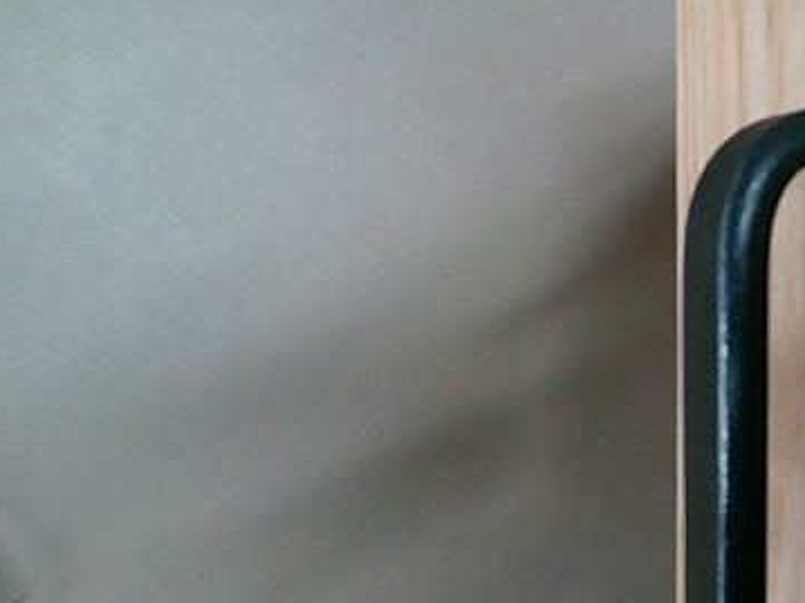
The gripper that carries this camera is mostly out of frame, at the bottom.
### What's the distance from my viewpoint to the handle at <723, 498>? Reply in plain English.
I'd say 110 mm.

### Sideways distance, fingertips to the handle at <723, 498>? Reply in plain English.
38 mm right, roughly.

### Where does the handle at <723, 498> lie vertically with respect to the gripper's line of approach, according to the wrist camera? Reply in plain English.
37 mm up relative to the gripper axis.

